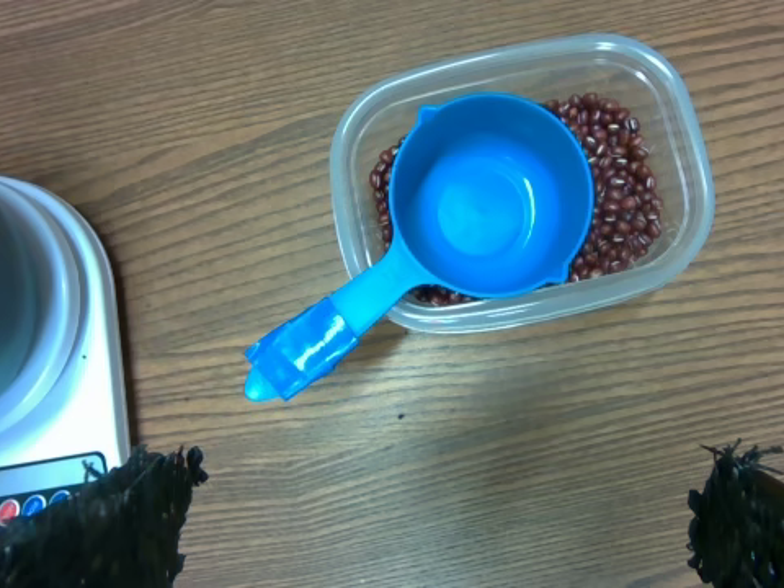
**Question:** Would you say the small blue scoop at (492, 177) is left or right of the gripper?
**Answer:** right

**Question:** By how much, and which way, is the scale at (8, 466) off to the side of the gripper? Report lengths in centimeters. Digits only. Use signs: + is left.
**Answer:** +23.3

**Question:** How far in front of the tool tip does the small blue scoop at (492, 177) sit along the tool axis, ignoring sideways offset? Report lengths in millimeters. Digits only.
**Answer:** 191

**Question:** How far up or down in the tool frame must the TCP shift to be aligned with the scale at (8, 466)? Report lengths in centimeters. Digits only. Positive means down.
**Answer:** +12.8

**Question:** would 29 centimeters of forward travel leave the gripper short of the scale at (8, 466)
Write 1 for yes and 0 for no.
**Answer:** 0

